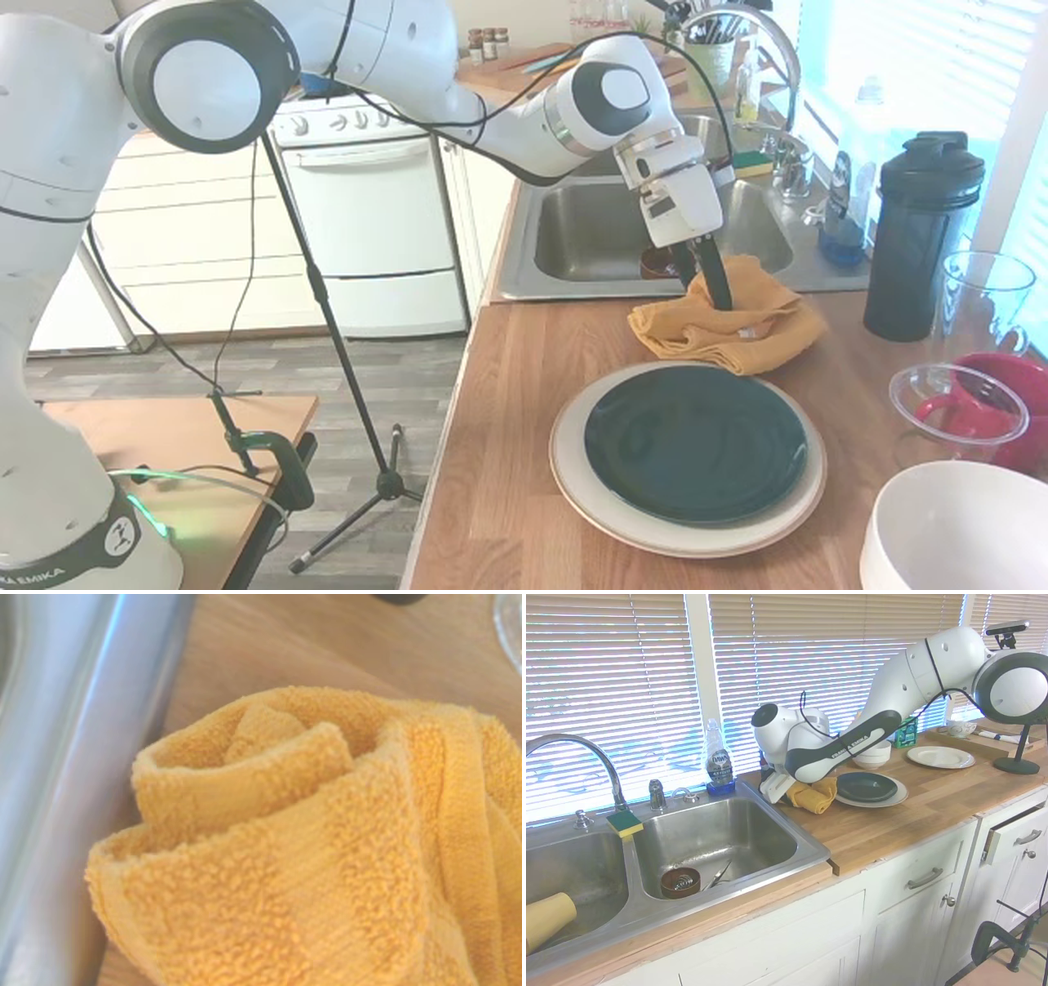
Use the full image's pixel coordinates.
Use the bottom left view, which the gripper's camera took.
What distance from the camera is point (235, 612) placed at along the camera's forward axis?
0.188 m

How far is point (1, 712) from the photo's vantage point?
130mm

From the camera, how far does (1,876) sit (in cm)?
12.2

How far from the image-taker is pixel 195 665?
0.572 ft
